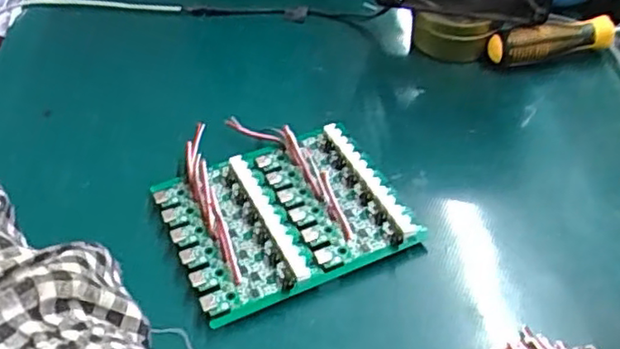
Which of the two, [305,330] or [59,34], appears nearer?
[305,330]

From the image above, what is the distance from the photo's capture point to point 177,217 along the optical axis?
367 millimetres

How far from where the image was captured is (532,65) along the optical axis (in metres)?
0.447

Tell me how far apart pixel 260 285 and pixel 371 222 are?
70 millimetres

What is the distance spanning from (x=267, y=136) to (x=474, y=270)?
0.490 ft

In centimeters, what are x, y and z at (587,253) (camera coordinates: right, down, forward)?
(14.7, 4.2, 35.1)

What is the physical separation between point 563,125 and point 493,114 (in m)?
0.045

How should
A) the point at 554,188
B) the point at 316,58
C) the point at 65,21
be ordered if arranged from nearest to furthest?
the point at 554,188
the point at 316,58
the point at 65,21

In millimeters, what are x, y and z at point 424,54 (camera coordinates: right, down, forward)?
(82, -86, 472)

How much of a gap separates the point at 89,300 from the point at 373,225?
0.169 metres

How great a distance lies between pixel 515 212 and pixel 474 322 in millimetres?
79

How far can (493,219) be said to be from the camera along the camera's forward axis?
1.188 feet

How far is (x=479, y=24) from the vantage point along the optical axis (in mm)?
447

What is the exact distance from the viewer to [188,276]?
13.34 inches

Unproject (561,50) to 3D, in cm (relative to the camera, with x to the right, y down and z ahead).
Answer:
(17.2, -8.5, 45.0)

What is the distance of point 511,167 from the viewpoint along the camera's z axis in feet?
1.292

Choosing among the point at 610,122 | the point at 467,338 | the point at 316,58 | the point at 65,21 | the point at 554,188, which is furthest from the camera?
the point at 65,21

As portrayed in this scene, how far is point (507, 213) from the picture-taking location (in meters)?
0.370

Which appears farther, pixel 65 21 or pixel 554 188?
pixel 65 21

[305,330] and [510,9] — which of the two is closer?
[305,330]

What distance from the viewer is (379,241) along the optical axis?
350 millimetres

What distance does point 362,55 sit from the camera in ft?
1.571

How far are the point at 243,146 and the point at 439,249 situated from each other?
0.444 ft
